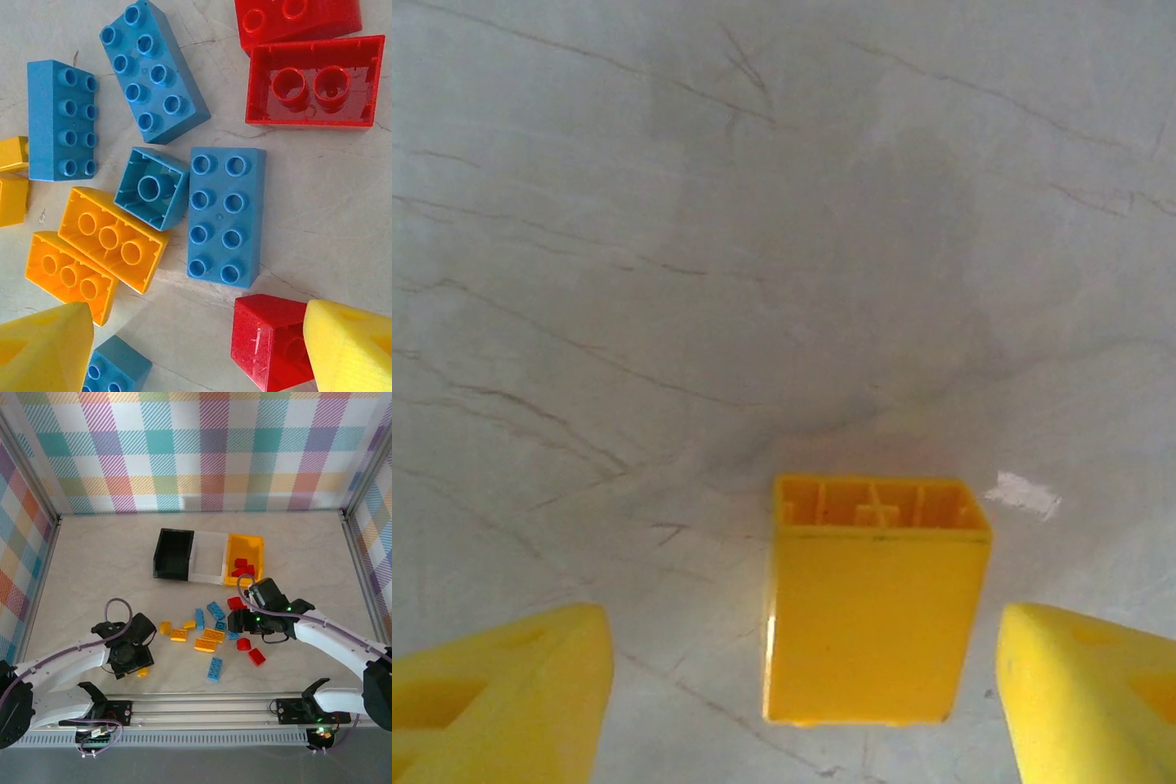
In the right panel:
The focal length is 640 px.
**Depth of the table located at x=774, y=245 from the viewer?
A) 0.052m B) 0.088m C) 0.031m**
B)

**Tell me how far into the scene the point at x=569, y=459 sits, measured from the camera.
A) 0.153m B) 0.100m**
B)

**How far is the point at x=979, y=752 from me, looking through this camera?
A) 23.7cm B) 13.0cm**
B)

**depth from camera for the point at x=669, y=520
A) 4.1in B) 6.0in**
A)

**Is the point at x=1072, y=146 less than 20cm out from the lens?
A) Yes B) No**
A)

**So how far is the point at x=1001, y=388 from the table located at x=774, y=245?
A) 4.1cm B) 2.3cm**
A)

